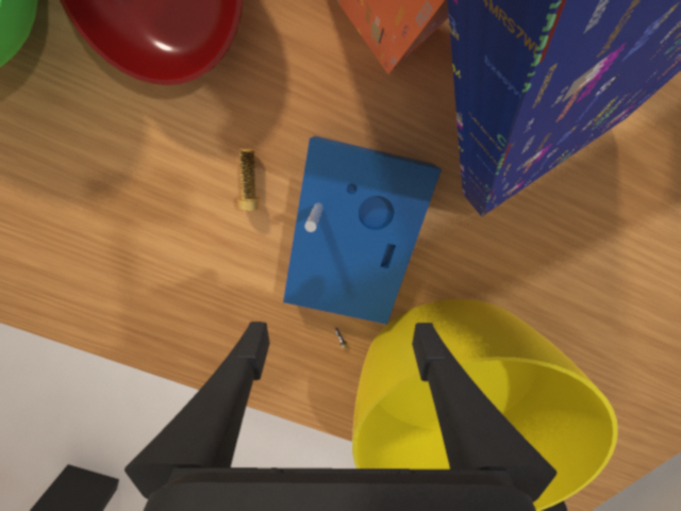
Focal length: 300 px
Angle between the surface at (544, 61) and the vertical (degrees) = 32
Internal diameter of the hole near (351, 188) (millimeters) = 8
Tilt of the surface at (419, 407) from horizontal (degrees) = 0
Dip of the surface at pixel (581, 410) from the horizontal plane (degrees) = 85
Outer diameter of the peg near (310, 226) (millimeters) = 7
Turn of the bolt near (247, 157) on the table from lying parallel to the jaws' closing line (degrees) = 85
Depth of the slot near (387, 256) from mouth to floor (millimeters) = 8
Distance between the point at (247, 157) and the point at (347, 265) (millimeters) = 119
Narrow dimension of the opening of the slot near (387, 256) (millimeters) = 7
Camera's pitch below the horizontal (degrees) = 65
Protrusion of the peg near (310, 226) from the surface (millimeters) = 45
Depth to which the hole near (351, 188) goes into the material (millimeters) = 4
